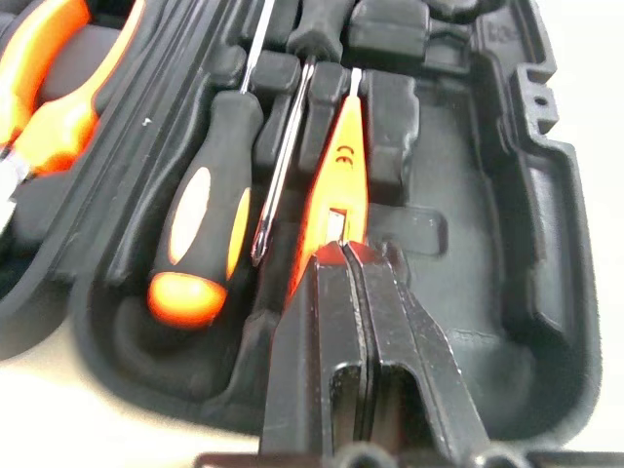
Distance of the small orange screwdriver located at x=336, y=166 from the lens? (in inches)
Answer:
4.9 in
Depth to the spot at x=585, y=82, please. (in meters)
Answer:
0.192 m
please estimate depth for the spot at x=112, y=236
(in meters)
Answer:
0.107 m
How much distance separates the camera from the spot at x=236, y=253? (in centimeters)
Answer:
11.4 cm
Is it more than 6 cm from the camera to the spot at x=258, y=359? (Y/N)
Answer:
Y
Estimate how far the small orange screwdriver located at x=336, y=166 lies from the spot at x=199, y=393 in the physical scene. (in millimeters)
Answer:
77 mm
